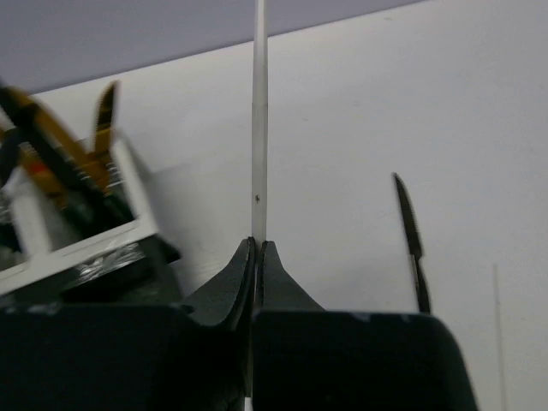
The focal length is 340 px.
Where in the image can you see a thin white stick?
(259, 128)

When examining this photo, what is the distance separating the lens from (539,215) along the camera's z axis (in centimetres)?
47.2

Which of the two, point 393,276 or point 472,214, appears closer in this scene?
point 393,276

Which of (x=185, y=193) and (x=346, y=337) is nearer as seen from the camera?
(x=346, y=337)

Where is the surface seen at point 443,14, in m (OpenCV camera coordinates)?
(0.283, -0.320, 0.548)

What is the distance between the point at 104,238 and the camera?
281 mm

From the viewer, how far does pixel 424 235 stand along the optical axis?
44.7 centimetres

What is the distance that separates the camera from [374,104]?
1.608 feet

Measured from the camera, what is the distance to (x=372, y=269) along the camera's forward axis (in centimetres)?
42.9

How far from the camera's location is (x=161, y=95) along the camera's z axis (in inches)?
18.13

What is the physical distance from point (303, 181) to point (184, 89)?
0.688 ft

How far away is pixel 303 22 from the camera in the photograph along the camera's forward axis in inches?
19.76

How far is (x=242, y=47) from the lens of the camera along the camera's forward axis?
492 mm

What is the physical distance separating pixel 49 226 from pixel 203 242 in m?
0.171

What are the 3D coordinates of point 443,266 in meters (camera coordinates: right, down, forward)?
(0.226, 0.078, 0.439)

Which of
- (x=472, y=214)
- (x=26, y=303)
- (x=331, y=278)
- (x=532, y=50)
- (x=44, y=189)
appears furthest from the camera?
(x=532, y=50)

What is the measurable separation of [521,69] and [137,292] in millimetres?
647

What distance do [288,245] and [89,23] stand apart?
1.149ft
